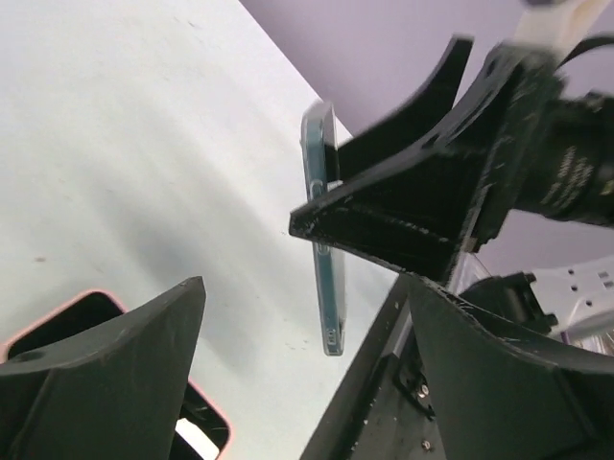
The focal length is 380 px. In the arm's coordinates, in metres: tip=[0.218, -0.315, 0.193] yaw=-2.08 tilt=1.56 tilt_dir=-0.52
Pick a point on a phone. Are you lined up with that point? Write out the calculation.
Phone: pixel (318, 119)
Where the gripper would land, going straight down: (148, 389)
Error right in the image ≈ -0.006 m (as if seen from straight overhead; perspective puts the point's pixel right of the landing spot)
Error up in the image ≈ 0.080 m
Image right, in the arm's axes = (cos(yaw), sin(yaw)) = (cos(-2.08), sin(-2.08)) = (-0.487, -0.873)
Image up, in the arm's axes = (-sin(yaw), cos(yaw)) = (0.873, -0.487)
Move = error right · image right + error up · image up = -0.006 · (-0.487, -0.873) + 0.080 · (0.873, -0.487) = (0.073, -0.034) m
New position = tip + move = (0.218, -0.315) + (0.073, -0.034) = (0.291, -0.349) m
Length of the move = √(0.073² + (-0.034)²) = 0.081 m
Lined up (within 0.02 m)? 0.081 ≥ 0.02, so no
